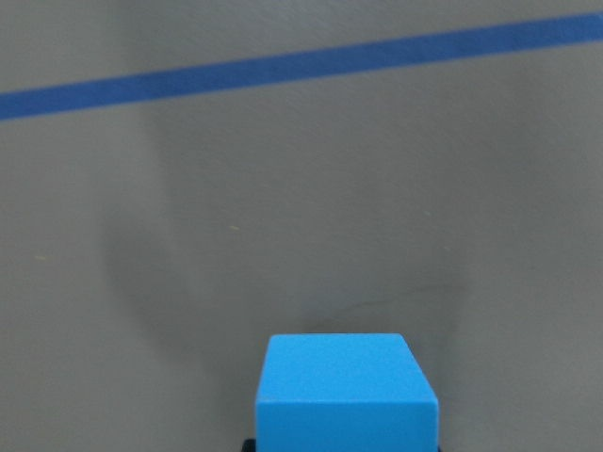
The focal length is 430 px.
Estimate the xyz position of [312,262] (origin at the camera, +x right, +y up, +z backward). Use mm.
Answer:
(4, -16, -180)

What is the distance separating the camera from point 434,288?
0.587 feet

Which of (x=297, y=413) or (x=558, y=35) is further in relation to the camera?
(x=558, y=35)

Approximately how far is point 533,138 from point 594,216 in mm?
40

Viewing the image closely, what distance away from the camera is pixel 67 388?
190 millimetres

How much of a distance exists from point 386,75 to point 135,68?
10.0cm

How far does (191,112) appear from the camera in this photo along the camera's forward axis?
0.573 ft

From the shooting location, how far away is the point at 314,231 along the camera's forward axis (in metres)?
0.178

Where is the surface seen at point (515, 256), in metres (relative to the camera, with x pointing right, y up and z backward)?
(0.087, -0.013, -0.176)

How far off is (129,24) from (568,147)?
18.0 cm

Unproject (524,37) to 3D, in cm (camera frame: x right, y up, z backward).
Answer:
(8.6, 7.2, -16.7)

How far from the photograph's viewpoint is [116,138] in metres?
0.177

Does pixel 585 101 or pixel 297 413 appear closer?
pixel 297 413

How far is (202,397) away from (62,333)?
0.066m

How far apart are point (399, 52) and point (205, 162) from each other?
88 mm

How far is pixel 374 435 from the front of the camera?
0.376 ft

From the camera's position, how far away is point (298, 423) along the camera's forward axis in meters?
0.115

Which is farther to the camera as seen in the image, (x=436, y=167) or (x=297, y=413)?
(x=436, y=167)

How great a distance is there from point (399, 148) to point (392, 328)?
0.243ft

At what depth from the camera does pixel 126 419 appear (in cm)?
19.0

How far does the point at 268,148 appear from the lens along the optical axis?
175mm
